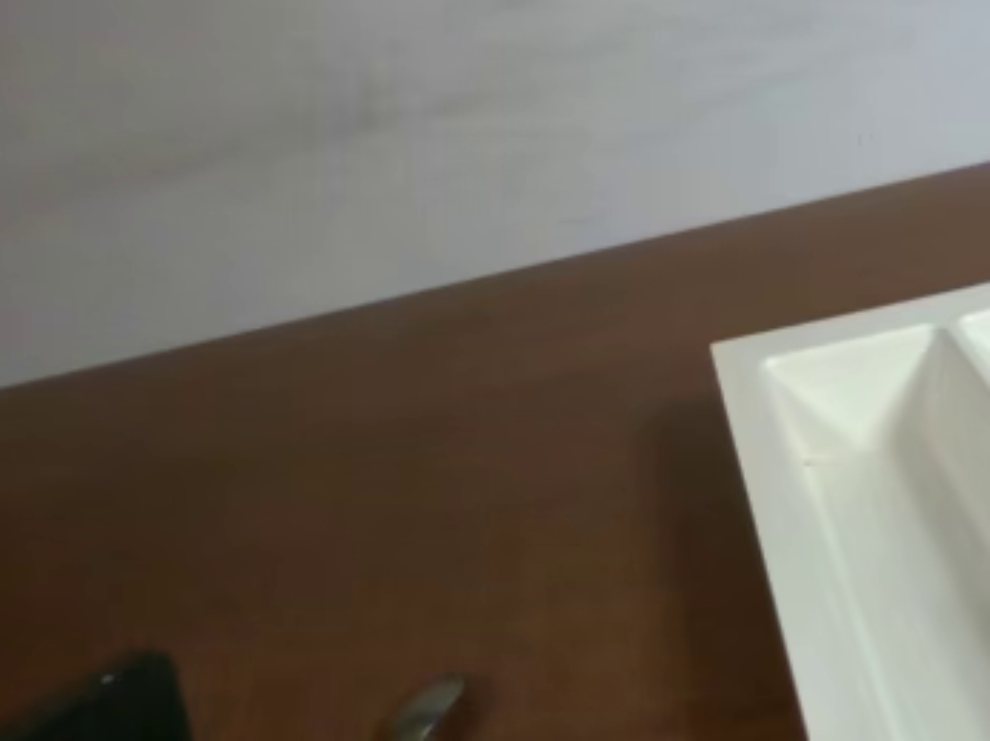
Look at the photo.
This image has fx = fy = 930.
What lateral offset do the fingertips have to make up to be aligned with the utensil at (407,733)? Left: 7.4 centimeters
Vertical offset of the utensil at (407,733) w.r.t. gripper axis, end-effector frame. Down: 17.4 centimeters
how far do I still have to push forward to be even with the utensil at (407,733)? 15.3 centimeters
